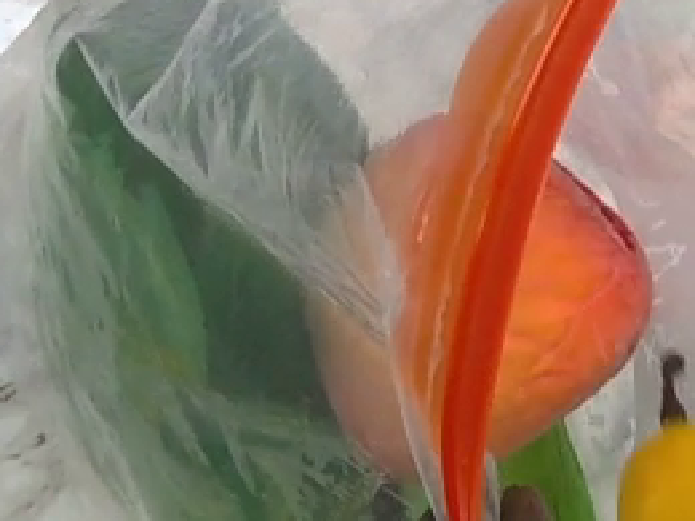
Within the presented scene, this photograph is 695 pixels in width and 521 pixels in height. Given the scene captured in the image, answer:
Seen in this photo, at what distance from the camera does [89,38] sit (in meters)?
0.315

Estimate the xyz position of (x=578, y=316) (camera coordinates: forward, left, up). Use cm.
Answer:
(16.9, -3.8, -0.9)

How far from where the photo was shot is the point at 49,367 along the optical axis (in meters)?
0.321

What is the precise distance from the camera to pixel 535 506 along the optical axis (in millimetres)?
126

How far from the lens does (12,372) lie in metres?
0.317

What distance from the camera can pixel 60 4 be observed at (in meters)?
0.319

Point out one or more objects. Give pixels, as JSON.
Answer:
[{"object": "leafy green vegetable", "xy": [169, 300]}]

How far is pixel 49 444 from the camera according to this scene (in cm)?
32.0

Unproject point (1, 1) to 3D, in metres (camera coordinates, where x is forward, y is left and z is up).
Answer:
(0.318, 0.093, 0.070)

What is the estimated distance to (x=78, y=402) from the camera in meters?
0.323

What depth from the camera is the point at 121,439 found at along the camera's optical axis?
1.070 feet
